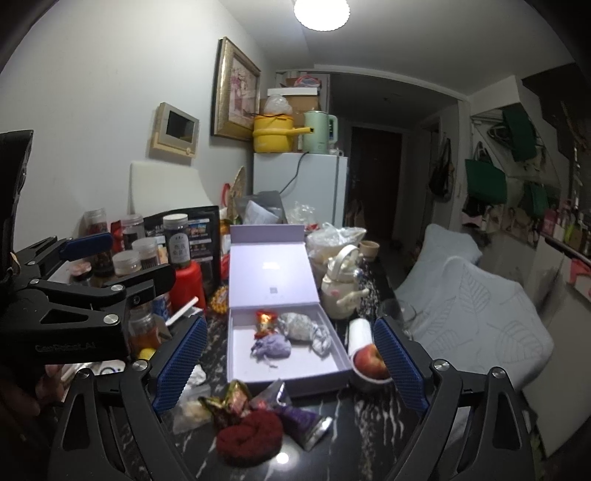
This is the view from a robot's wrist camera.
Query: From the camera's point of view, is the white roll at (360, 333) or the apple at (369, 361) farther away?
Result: Probably the white roll.
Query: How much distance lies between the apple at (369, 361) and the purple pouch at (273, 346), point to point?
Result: Approximately 7.8 in.
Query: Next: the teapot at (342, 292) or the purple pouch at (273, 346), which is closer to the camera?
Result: I'd say the purple pouch.
